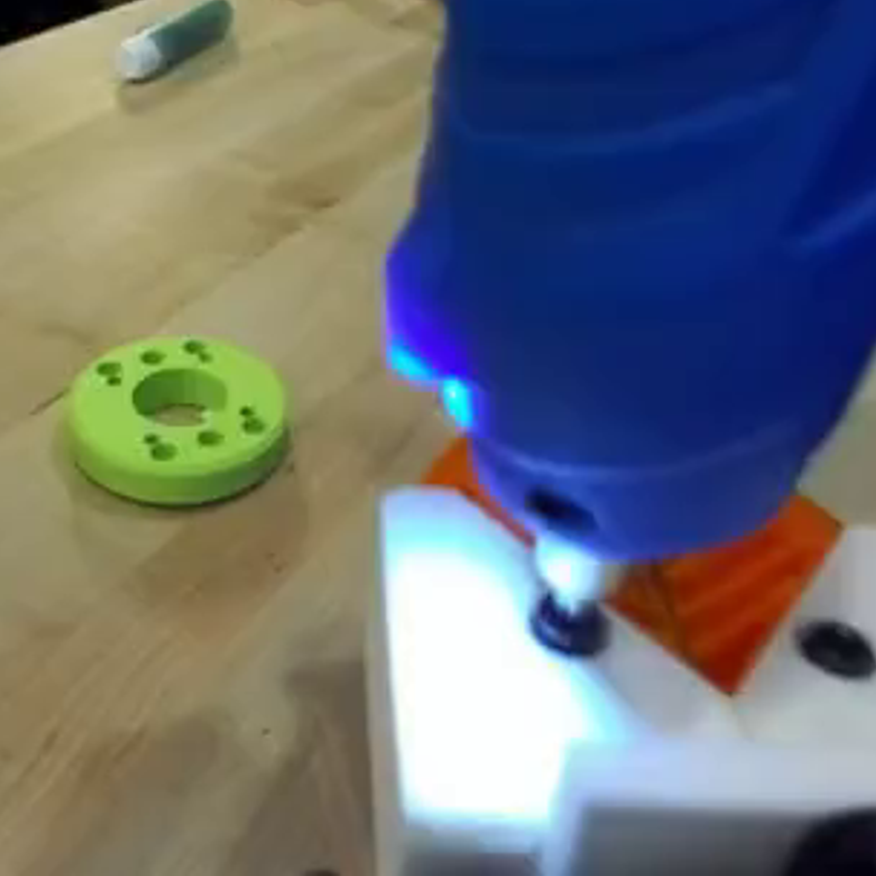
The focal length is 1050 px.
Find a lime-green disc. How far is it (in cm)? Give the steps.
Location: (177, 399)
Opposite edges: (70, 422), (286, 422)
Size in pixels = 286 - 70 = 216 px
True size ≈ 8.3 cm
Distance = focal length × true size / size in pixels = 1050 × 8.3 / 216 = 40.3 cm
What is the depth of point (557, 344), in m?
0.107
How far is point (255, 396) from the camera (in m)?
0.425
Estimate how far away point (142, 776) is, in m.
0.310
